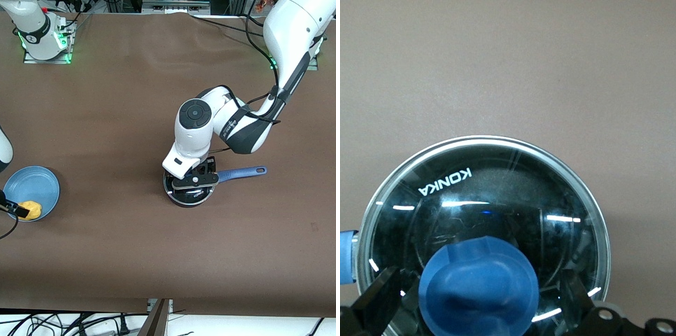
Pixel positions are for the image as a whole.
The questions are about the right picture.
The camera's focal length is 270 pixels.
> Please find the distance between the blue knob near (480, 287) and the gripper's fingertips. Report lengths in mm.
Roughly 33mm.
